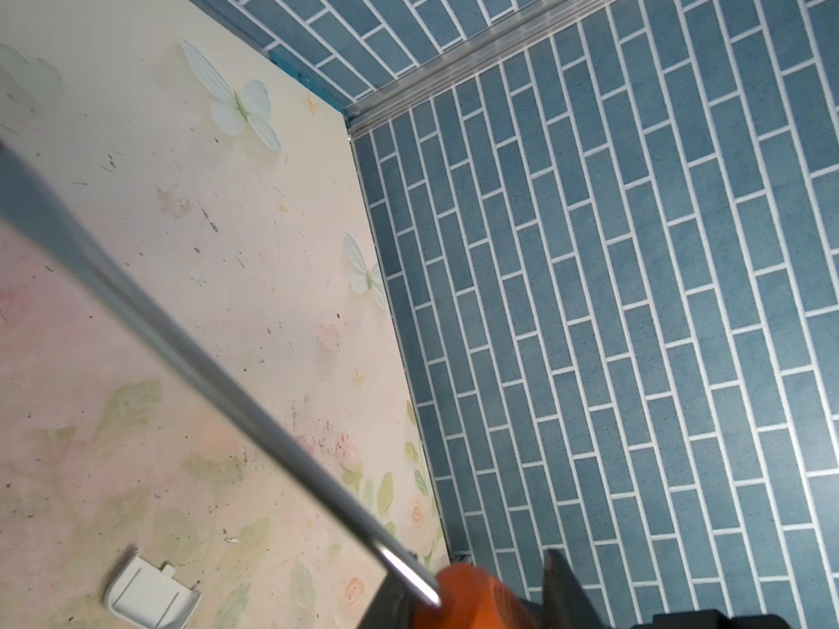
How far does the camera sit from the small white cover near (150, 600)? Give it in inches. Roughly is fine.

about 10 inches

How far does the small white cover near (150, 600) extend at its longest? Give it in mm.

about 55 millimeters

